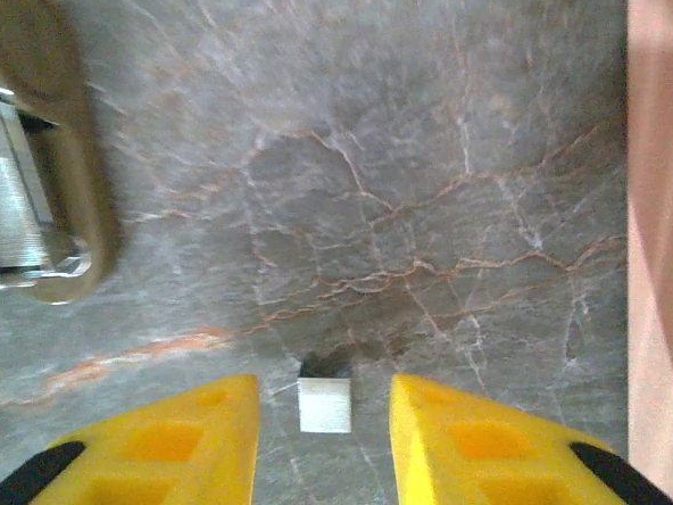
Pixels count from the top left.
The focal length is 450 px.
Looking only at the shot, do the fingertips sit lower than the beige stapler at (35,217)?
Yes.
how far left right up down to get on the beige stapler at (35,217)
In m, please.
0.057 meters to the left and 0.036 meters up to line up with the beige stapler.
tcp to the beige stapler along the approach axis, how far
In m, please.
About 0.011 meters along the axis.
